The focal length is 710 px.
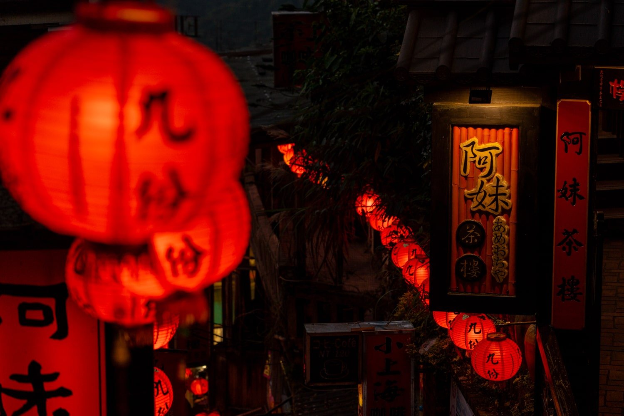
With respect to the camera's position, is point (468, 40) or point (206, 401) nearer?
point (468, 40)

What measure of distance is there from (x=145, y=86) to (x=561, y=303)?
700 centimetres

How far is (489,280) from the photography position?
9281 mm

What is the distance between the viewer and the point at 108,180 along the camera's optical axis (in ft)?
11.1

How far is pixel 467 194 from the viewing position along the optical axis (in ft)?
29.9

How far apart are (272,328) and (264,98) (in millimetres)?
9447

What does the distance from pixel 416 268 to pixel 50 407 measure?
8033 millimetres

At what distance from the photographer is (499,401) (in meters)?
10.9

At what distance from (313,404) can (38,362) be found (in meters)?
14.5

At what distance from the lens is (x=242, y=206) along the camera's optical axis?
4.53m

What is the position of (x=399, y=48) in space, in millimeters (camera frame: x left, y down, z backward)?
(-1684, -3083, -13773)

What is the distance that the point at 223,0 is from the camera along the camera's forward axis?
1991cm

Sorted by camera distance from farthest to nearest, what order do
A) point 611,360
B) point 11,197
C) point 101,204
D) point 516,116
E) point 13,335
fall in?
point 611,360 → point 516,116 → point 11,197 → point 13,335 → point 101,204

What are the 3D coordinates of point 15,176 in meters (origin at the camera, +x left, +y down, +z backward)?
(1.51, -0.16, -3.62)

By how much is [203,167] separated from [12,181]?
1015 millimetres

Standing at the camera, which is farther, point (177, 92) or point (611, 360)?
point (611, 360)

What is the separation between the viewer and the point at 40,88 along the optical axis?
3480 millimetres

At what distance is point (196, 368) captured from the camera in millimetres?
27453

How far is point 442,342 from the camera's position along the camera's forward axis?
41.8 feet

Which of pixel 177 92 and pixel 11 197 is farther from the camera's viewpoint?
pixel 11 197

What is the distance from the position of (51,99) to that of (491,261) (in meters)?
6.93

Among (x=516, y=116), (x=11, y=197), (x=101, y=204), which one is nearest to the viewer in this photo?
(x=101, y=204)

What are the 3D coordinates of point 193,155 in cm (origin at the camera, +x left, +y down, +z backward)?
(58, -26, -350)
